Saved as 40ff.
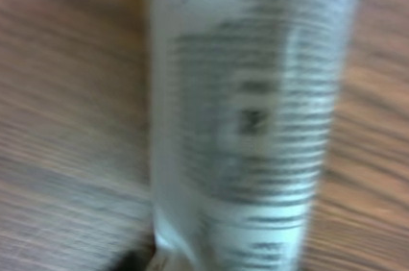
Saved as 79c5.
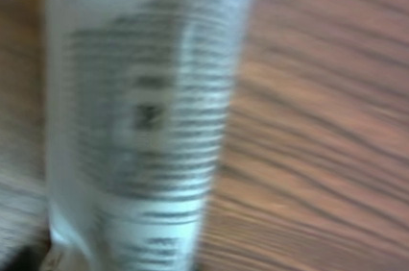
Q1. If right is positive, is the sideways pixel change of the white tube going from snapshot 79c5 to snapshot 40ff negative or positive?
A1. Positive

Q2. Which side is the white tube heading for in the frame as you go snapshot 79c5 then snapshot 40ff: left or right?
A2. Right

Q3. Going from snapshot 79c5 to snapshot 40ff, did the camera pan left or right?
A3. Left

